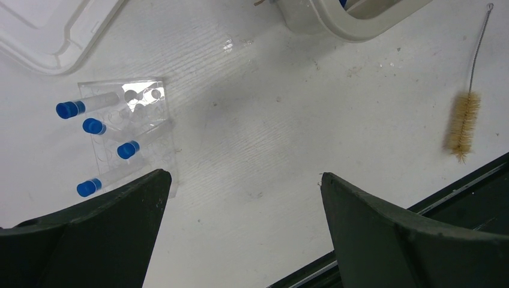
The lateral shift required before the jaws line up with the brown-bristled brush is 30 centimetres right.
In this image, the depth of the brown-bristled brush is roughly 36 centimetres.
